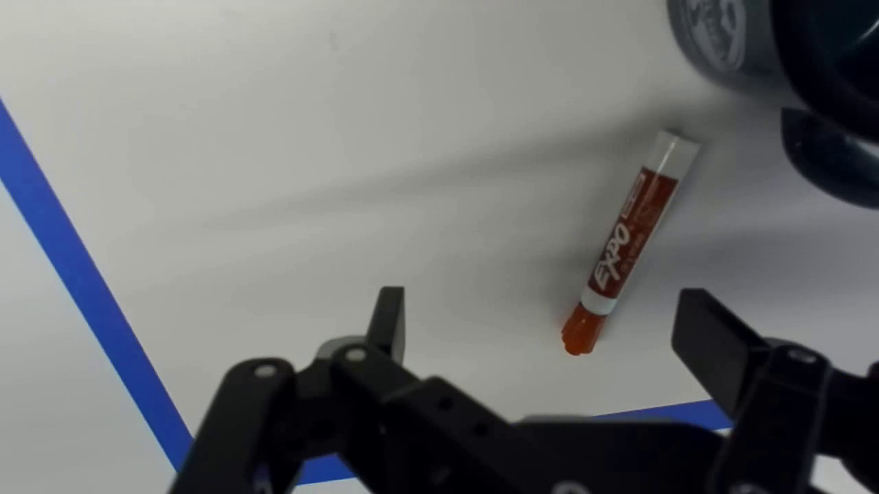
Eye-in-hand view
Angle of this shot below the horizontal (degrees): 65°
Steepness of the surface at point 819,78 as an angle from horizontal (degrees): 4°
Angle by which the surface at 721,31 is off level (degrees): 86°
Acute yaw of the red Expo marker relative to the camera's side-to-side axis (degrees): 71°
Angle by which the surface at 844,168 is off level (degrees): 72°
